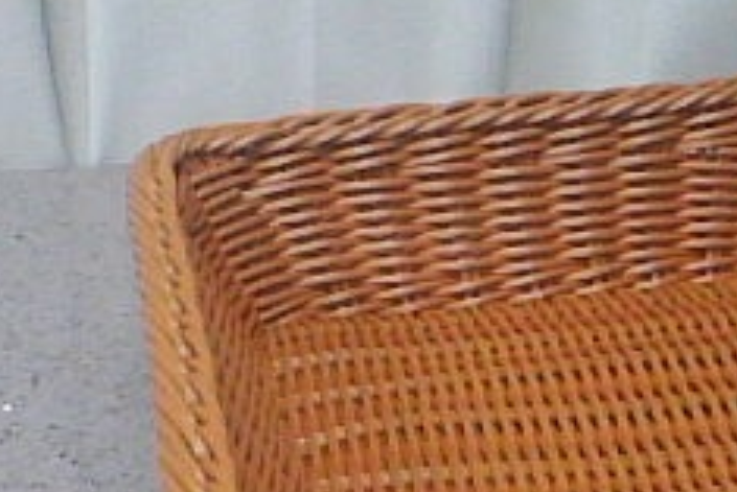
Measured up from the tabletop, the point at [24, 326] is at 0.0 centimeters.
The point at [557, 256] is 2.4 centimeters above the tabletop.
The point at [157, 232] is 6.6 centimeters above the tabletop.
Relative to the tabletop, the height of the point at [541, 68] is 2.7 centimeters.
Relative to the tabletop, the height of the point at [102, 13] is 6.3 centimeters.
